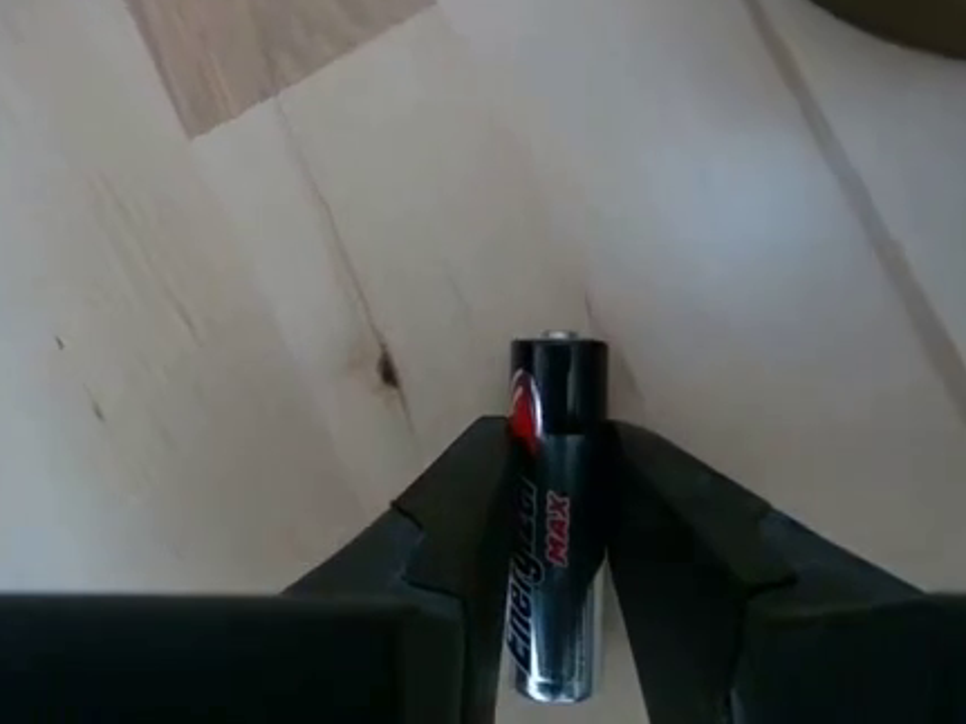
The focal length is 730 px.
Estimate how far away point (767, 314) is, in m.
0.09
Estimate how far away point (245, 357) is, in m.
0.09
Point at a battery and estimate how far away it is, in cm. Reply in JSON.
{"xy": [559, 451], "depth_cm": 8.3}
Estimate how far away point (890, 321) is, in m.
0.09
